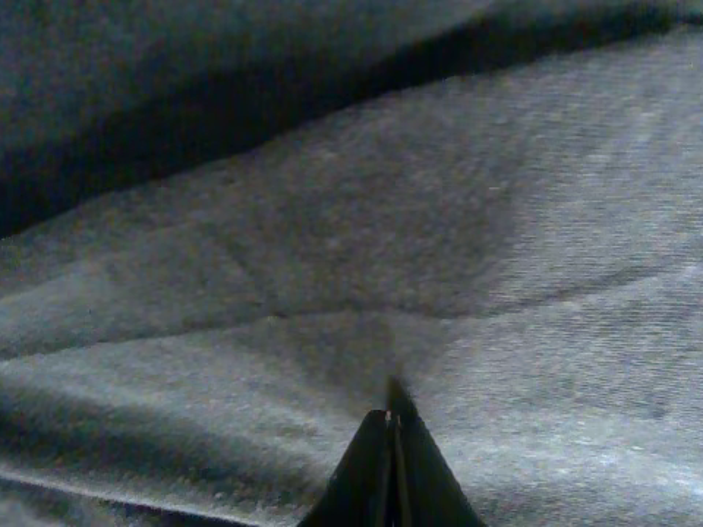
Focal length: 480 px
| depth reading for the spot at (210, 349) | 103 millimeters |
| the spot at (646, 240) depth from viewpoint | 73 millimeters |
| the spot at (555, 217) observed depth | 73 millimeters |
